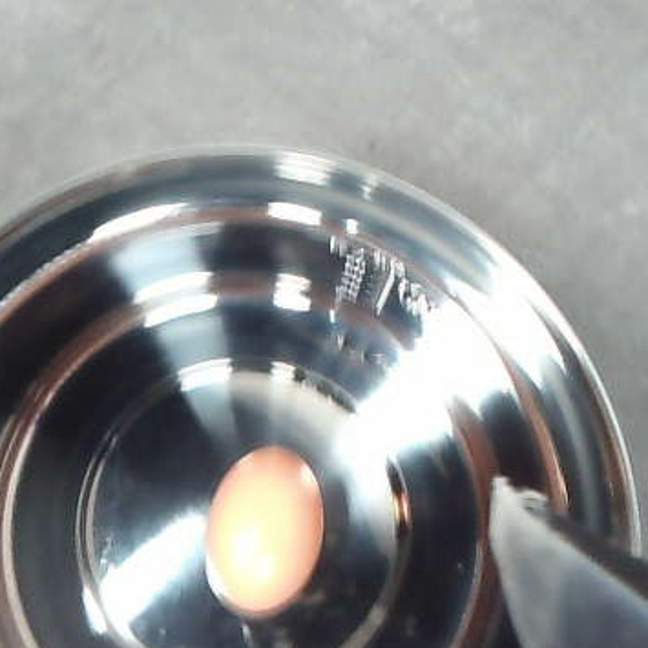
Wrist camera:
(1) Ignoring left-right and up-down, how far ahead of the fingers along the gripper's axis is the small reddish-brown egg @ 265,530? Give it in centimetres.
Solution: 16.3 cm.
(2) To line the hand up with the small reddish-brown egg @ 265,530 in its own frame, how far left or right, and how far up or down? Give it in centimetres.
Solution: 0.5 cm to the right / 11.3 cm down.
